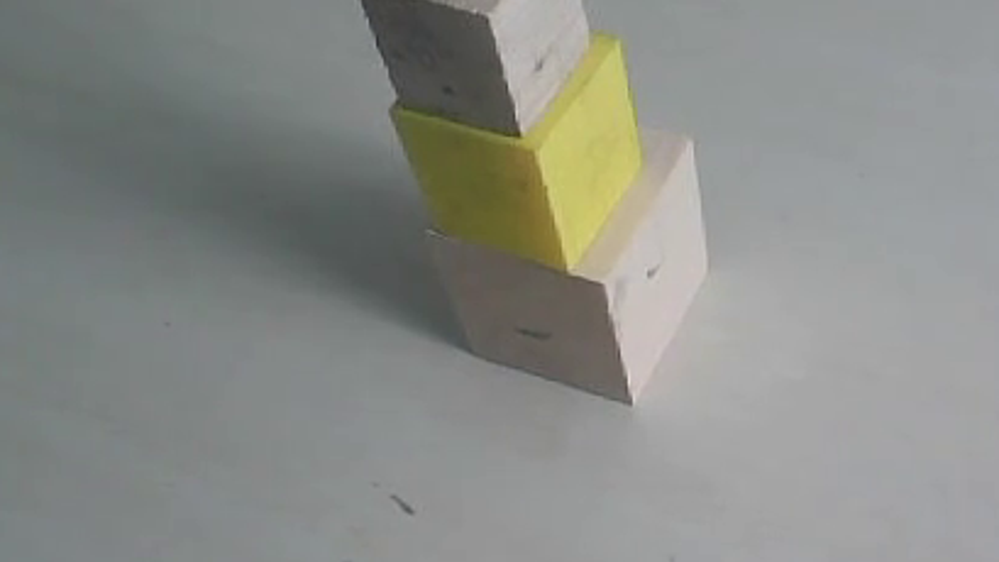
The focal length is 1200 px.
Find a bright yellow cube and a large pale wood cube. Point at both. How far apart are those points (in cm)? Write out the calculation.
Bright yellow cube: pixel (531, 194), depth ≈ 41.8 cm
Large pale wood cube: pixel (592, 326), depth ≈ 47.2 cm
Gap in the image plane ≈ 4.4 cm
Depth gap = 47.2 − 41.8 = 5.4 cm
Distance = √(gap in the image plane² + depth gap²) = √(4.4² + 5.4²) = 7.0 cm
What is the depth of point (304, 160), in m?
0.62
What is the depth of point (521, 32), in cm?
37.5
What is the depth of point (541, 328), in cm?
49.2
